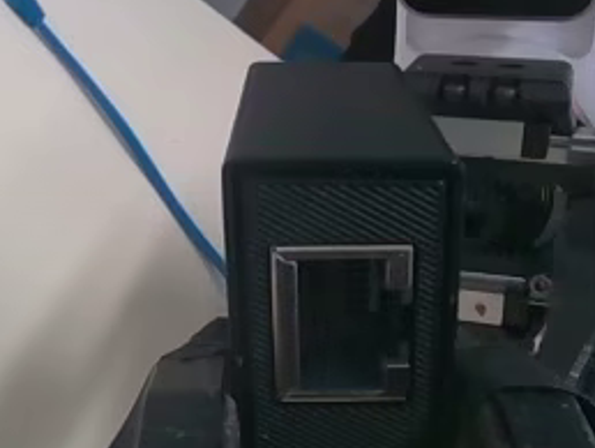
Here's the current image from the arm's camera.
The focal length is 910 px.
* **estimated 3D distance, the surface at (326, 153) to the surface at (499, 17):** 0.13 metres
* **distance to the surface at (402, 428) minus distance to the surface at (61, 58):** -0.37 metres
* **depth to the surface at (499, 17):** 0.19 metres
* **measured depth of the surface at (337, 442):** 0.08 metres
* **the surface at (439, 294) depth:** 0.08 metres
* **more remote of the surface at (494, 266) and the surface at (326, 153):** the surface at (494, 266)
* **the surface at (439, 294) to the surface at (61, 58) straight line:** 0.41 metres
